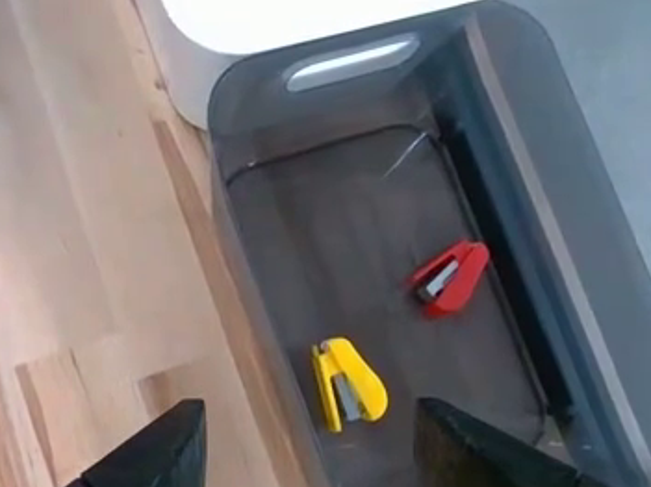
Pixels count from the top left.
You're trying to reach the grey bin at (587, 337). Move left or right?
right

Which way is the red stapler at (449, 278) from the gripper, left or right?
right

how much further does the gripper need to advance to be level with the red stapler at (449, 278)
I need it in mm.
about 167 mm

Is the yellow stapler at (345, 386) within a radius of 300 mm around the gripper fingertips? Reply YES or NO.
YES

Going 300 mm along the direction the fingers point: short of the grey bin at (587, 337) still? Reply YES or NO.
NO

